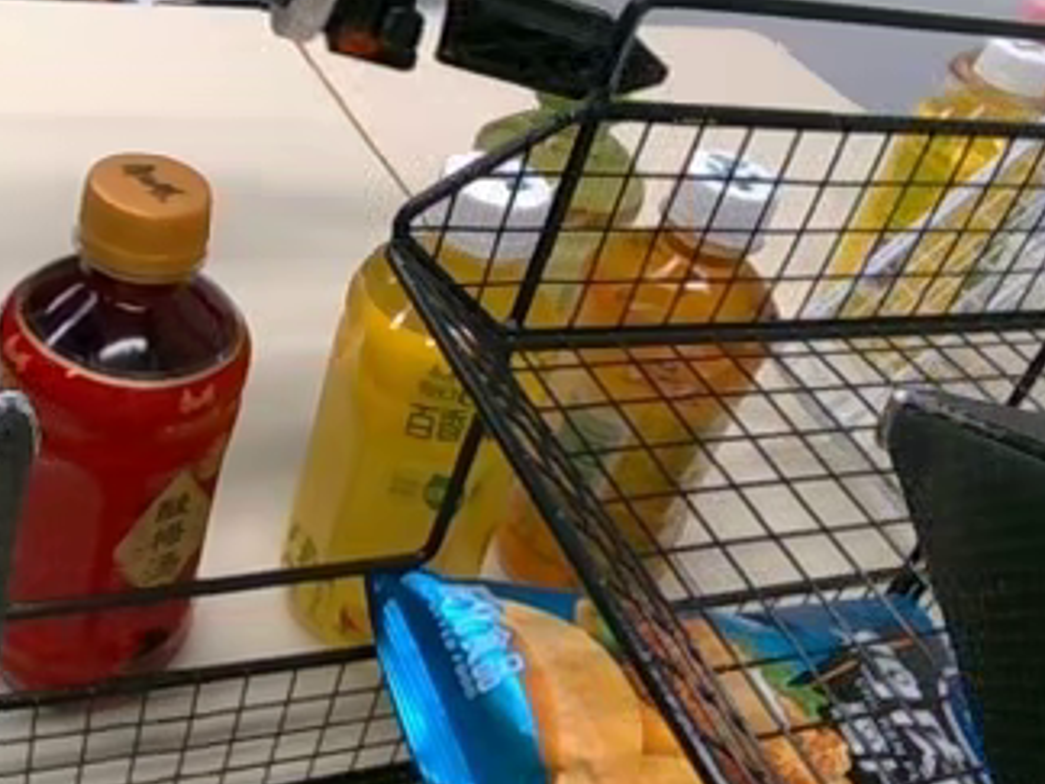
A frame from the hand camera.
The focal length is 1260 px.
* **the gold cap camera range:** 0.292 meters
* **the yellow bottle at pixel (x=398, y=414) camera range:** 0.342 meters
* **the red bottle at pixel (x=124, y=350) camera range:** 0.302 meters
